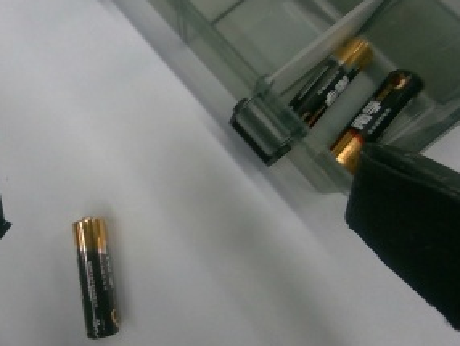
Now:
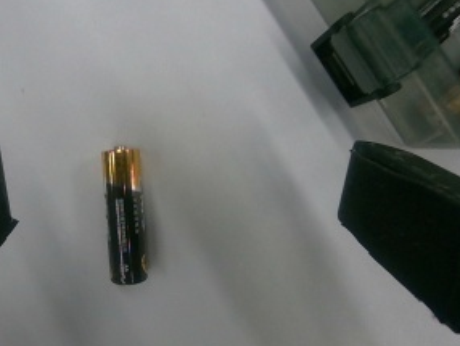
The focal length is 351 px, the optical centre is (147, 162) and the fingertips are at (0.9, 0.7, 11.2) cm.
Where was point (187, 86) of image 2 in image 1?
[139, 163]
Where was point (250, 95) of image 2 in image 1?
[190, 165]
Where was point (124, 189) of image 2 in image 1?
[92, 252]
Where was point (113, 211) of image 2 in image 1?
[84, 273]
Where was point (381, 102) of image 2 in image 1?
[290, 159]
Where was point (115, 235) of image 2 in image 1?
[86, 294]
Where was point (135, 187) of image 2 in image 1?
[102, 250]
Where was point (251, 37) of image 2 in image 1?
[185, 121]
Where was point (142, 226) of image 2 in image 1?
[110, 284]
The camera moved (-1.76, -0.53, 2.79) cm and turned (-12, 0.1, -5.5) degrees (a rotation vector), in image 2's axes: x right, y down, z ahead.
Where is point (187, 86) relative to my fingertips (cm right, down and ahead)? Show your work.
Match in image 1: (139, 163)
Lens distortion: small
Corrected for the turn = (139, 163) rotated by (12, -0.1, 5.5) degrees = (142, 88)
Parallax in x = 142 - 187 = -45 px
Pixels from centre = 142 - 147 = -5 px
Depth = (focal length × move right - pixels from centre × move ahead) / parallax = (351 × (-1.76) - (-5) × 2.79) / (-45) = (-617.76 - (-13.95)) / (-45) = -603.81 / (-45) = 13.4 cm
Right of the camera = (x - centre x) × depth / focal length = (187 - 147) × 13.4 / 351 = 1.5 cm
Down from the camera = (y - centre y) × depth / focal length = (86 - 162) × 13.4 / 351 = -2.9 cm
From the fingertips = (right, down, depth) - fingertips = (1.5, -2.9, 13.4) - (0.9, 0.7, 11.2) = (0.6, -3.6, 2.2) cm
Between the fingers? no
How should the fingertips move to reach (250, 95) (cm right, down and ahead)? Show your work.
Match in image 1: (190, 165)
Lens distortion: small
Corrected for the turn = (190, 165) rotated by (12, -0.1, 5.5) degrees = (193, 95)
Parallax in x = 193 - 250 = -57 px
Pixels from centre = 193 - 147 = 46 px
Depth = (focal length × move right - pixels from centre × move ahead) / parallax = (351 × (-1.76) - 46 × 2.79) / (-57) = (-617.76 - 128.34) / (-57) = -746.1 / (-57) = 13.1 cm
Right of the camera = (x - centre x) × depth / focal length = (250 - 147) × 13.1 / 351 = 3.8 cm
Down from the camera = (y - centre y) × depth / focal length = (95 - 162) × 13.1 / 351 = -2.5 cm
From the fingertips = (right, down, depth) - fingertips = (3.8, -2.5, 13.1) - (0.9, 0.7, 11.2) = (2.9, -3.2, 1.9) cm
Between the fingers? no
